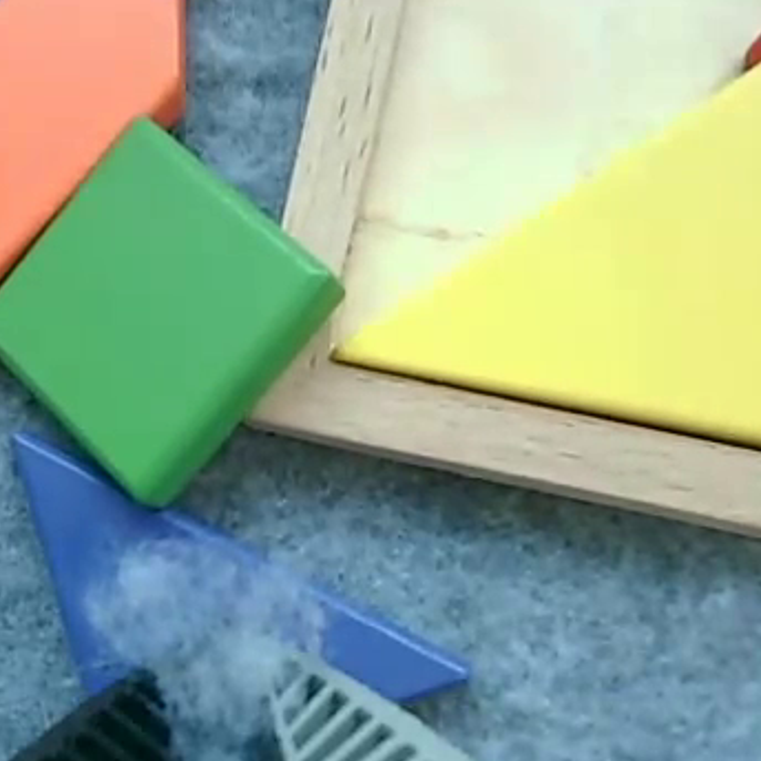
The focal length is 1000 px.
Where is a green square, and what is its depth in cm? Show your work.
Location: (162, 304)
Opposite edges: (63, 420), (246, 199)
Span in the image = √((246 − 63)² + (420 − 199)²) = 287 px
Real span ≈ 3.5 cm
Distance from the camera = focal length × real span ÷ span in the image = 1000 × 3.5 ÷ 287 = 12.2 cm
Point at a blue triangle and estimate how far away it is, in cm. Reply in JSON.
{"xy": [87, 518], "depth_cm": 12.4}
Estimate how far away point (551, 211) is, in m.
0.124
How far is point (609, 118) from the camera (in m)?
0.132
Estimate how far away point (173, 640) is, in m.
0.118
